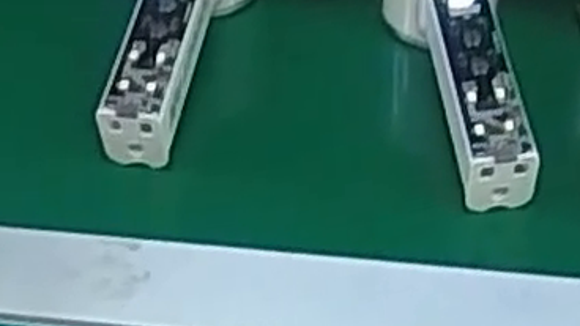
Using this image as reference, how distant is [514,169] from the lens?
1.407 ft

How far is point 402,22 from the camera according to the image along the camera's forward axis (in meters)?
0.503

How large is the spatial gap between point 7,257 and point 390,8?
0.645 ft

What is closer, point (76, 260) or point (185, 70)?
point (76, 260)

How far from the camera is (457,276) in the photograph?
1.366 feet

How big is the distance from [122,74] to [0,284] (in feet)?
0.313

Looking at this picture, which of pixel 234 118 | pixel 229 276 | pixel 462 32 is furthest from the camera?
pixel 234 118

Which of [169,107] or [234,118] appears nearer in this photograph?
[169,107]

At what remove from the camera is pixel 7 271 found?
43.6cm

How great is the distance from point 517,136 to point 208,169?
0.269m

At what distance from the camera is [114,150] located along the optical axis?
464mm

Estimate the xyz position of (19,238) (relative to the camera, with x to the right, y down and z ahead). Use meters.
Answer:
(-0.104, 0.029, 0.443)

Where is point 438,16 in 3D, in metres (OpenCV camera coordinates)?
(0.063, -0.062, 0.481)

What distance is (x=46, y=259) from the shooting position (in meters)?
0.437

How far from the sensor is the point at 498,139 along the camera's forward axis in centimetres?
43.1

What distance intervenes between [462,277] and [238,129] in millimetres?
252

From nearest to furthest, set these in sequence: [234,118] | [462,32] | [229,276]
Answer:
[229,276] < [462,32] < [234,118]

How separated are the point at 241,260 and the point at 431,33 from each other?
0.462 feet

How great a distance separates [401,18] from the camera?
0.502 metres

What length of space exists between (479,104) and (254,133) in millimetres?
208

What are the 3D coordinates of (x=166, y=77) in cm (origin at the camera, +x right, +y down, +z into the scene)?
(-5.0, -3.4, 46.1)

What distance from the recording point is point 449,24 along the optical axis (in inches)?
18.44

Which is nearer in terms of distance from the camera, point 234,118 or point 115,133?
point 115,133
